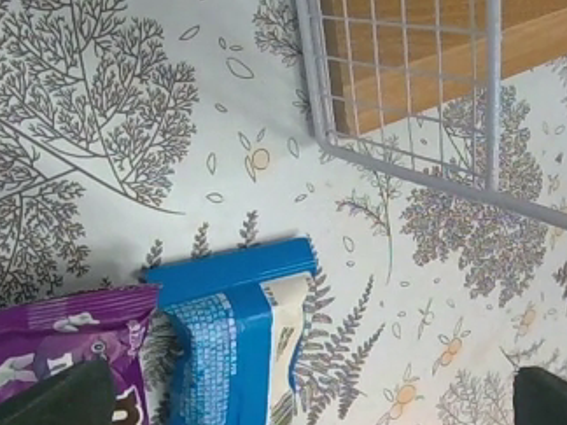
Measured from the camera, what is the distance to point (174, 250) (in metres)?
0.236

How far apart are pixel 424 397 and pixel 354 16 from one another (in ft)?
0.653

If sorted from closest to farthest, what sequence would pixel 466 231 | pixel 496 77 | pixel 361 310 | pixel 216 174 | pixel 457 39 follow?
pixel 496 77 < pixel 216 174 < pixel 457 39 < pixel 361 310 < pixel 466 231

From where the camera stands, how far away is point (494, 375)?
0.375m

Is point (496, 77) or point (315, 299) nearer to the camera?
point (496, 77)

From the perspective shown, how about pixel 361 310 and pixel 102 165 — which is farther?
pixel 361 310

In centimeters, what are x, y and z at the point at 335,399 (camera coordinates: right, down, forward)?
(2.3, 8.5, 30.4)

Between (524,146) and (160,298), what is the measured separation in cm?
19.7

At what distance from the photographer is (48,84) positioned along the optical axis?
0.653 ft

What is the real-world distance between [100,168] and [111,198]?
0.010 meters

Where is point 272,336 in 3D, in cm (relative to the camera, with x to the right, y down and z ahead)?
(-0.4, 4.5, 24.6)

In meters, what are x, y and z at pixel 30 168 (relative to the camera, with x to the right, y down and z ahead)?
(-0.072, -0.012, 0.202)

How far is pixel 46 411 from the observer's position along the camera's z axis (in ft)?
0.373

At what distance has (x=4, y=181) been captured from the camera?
0.199 meters

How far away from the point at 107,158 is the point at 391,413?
0.644 ft

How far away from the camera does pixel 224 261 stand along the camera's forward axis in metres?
0.242

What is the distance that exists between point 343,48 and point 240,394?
0.124m

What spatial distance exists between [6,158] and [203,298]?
0.244ft

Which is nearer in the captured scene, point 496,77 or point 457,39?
point 496,77

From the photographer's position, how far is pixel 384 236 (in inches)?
11.52

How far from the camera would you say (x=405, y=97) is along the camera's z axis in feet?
0.844

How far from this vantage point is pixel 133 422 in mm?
228

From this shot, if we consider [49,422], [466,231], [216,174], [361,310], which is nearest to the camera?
[49,422]
